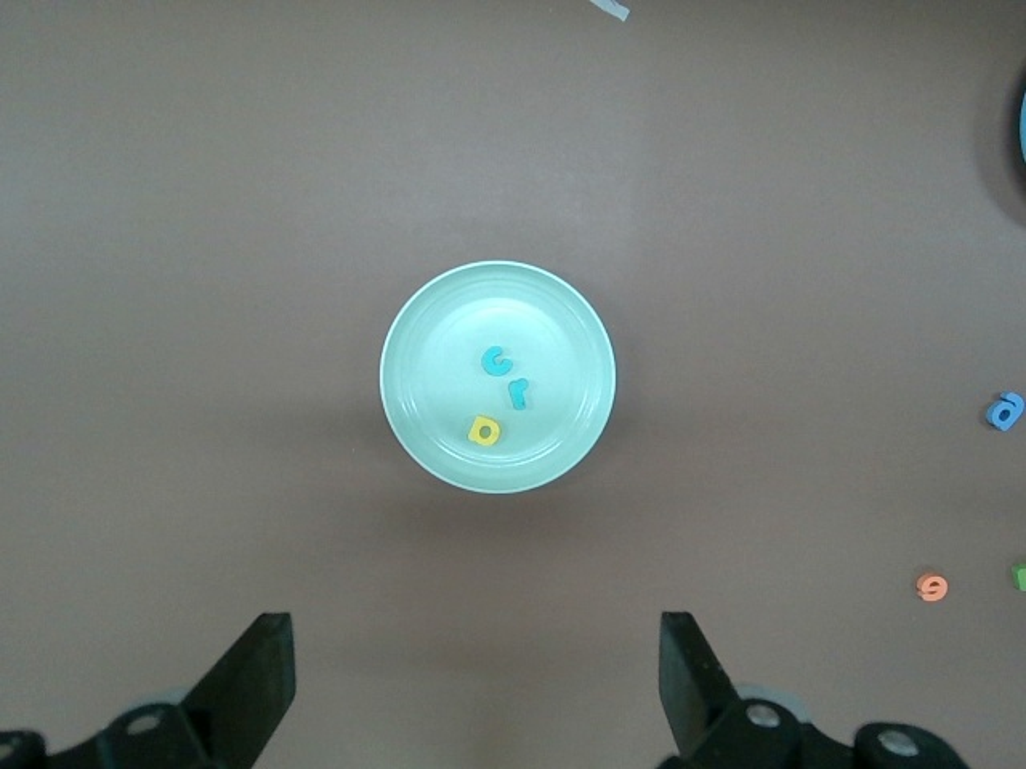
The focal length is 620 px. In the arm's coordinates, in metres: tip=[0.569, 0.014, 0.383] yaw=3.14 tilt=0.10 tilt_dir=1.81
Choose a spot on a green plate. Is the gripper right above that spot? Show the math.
Green plate: at (433, 369)
Spot straight below the gripper: (495, 382)
Error right in the image ≈ -0.053 m
Error up in the image ≈ 0.012 m
Image right, in the arm's axes = (cos(yaw), sin(yaw)) = (cos(3.14), sin(3.14)) = (-1.000, 0.002)
Image up, in the arm's axes = (-sin(yaw), cos(yaw)) = (-0.002, -1.000)
Move = error right × image right + error up × image up = -0.053 × (-1.000, 0.002) + 0.012 × (-0.002, -1.000) = (0.053, -0.012) m
New position = tip + move = (0.569, 0.014) + (0.053, -0.012) = (0.622, 0.002) m
Length of the move = √(0.053² + (-0.012)²) = 0.054 m
Lined up (within 0.02 m)? 0.054 ≥ 0.02, so no
